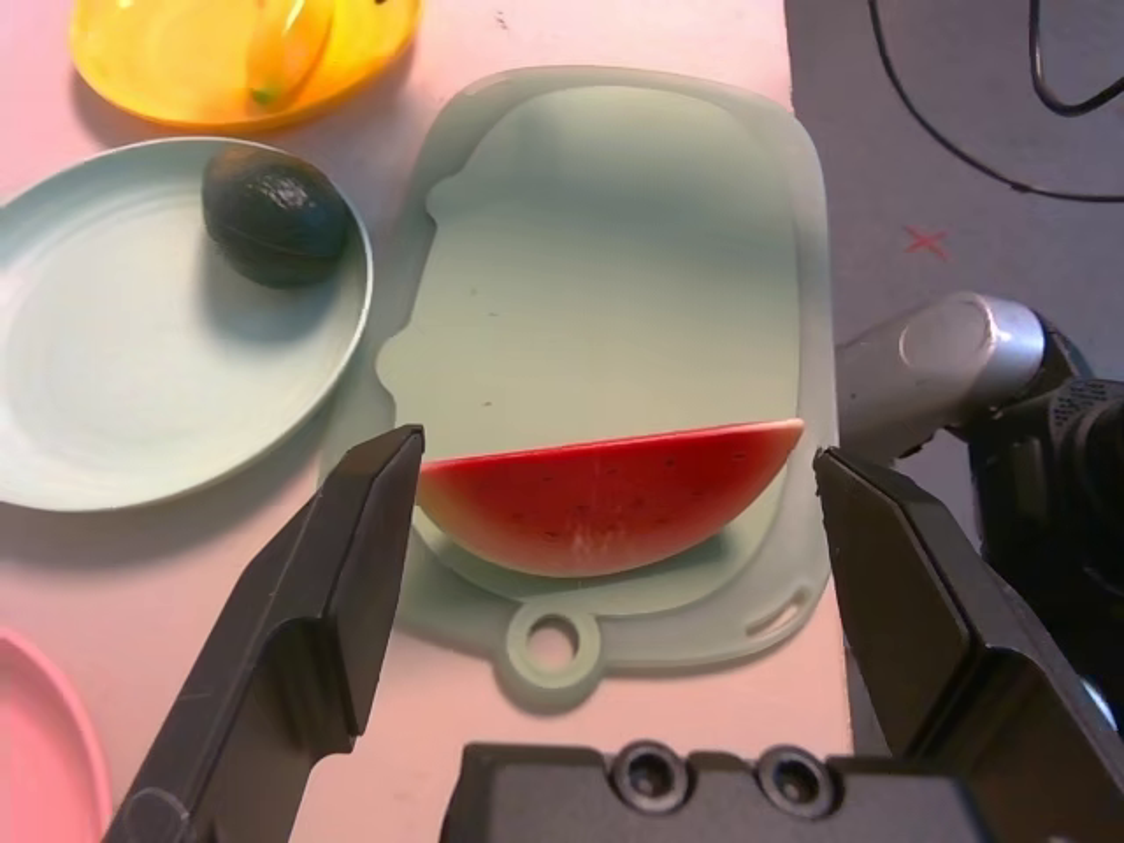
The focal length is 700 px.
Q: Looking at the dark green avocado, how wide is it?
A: Best guess: 6.1 centimeters.
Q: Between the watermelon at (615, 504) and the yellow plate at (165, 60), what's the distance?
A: Somewhere around 39.2 centimeters.
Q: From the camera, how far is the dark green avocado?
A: Maybe 29.8 centimeters.
